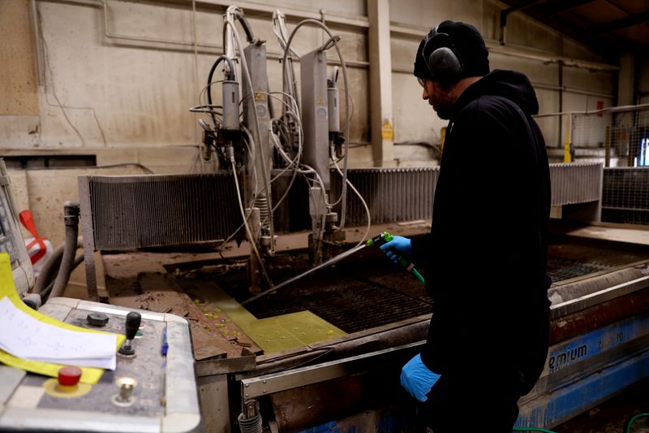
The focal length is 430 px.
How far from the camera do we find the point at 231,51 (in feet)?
6.52

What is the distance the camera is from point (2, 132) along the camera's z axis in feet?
11.1

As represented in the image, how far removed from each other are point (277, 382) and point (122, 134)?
3231 mm

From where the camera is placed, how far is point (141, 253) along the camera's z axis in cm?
292

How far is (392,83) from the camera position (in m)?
5.30

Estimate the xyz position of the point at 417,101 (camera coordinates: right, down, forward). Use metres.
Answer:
(1.18, -1.46, 5.52)

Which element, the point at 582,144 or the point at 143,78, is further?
the point at 582,144

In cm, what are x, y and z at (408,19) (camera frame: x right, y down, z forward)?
(103, -240, 531)

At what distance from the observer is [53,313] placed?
3.05 ft

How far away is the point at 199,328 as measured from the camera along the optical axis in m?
1.51

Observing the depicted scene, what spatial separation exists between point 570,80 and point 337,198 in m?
6.51

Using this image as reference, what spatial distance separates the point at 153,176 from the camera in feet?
6.33

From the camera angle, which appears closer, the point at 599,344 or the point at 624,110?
the point at 599,344

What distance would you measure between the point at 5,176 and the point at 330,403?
1102mm

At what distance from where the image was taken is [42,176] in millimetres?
3443

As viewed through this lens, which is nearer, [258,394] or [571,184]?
[258,394]

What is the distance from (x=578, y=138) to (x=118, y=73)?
712 centimetres

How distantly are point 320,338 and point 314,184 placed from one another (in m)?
0.74

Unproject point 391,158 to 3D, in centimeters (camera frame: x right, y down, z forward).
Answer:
(77, -67, 500)

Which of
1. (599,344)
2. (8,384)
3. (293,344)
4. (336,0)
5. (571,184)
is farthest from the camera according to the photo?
(336,0)

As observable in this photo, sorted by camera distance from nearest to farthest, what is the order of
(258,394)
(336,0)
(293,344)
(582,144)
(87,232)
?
(258,394) < (293,344) < (87,232) < (336,0) < (582,144)

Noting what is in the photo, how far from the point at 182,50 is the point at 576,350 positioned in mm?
3811

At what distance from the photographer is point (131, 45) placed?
3.76 m
